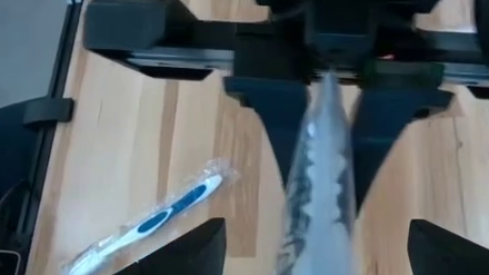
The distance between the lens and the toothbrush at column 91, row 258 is 318 mm.
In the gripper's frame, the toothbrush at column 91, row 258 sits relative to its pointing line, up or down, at 128 mm down.
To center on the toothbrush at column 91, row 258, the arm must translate left.
